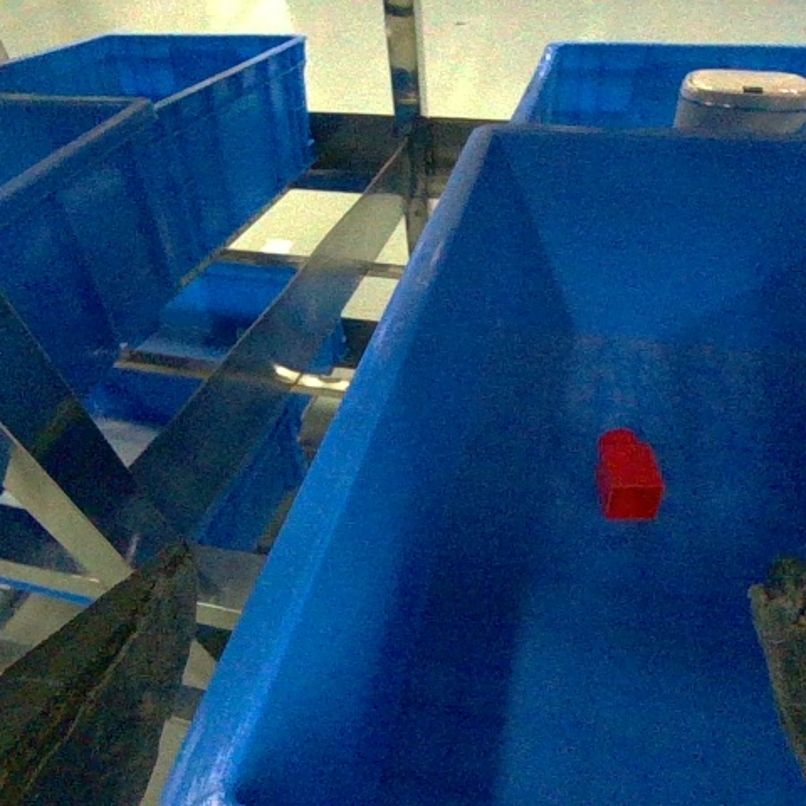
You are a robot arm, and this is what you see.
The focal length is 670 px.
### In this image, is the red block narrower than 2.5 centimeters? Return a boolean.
False

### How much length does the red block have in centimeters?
Around 5.9 centimeters long.

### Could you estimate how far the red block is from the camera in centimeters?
Depth: 41.2 centimeters.

